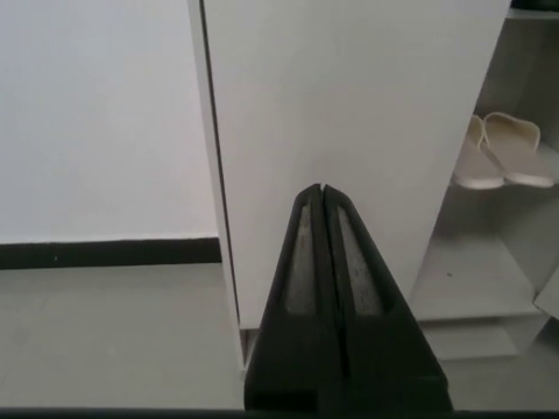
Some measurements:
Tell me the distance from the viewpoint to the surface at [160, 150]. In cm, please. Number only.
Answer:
66.5
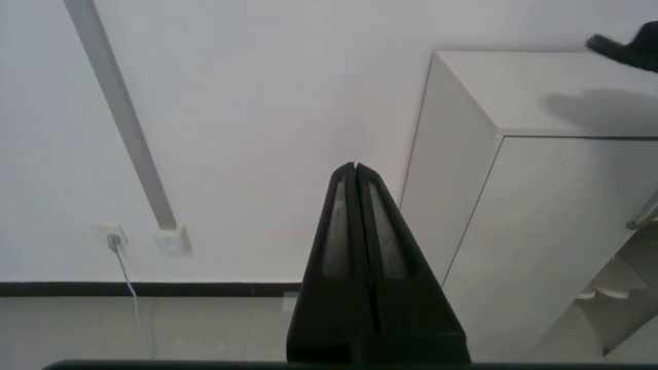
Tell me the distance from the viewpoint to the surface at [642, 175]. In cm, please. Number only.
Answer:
40.1
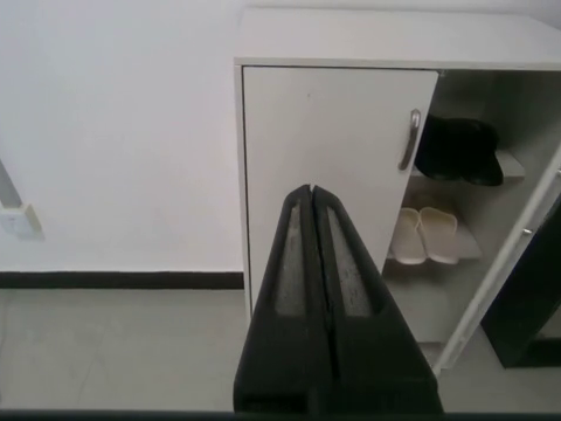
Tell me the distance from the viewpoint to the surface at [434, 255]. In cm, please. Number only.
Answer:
75.9
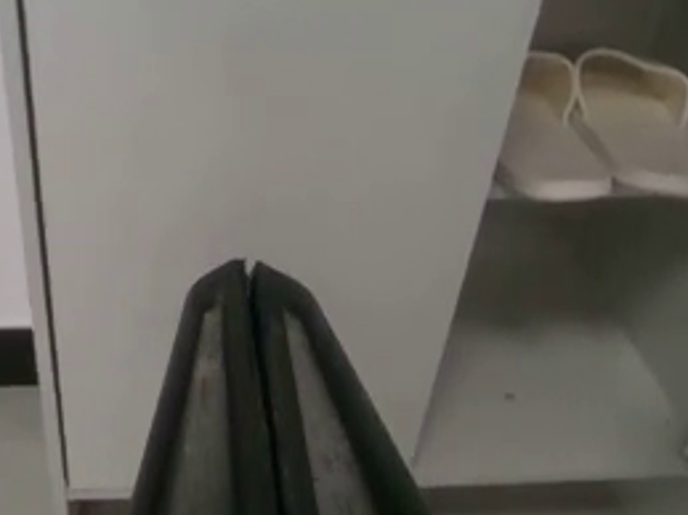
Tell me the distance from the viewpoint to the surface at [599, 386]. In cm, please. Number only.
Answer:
76.2
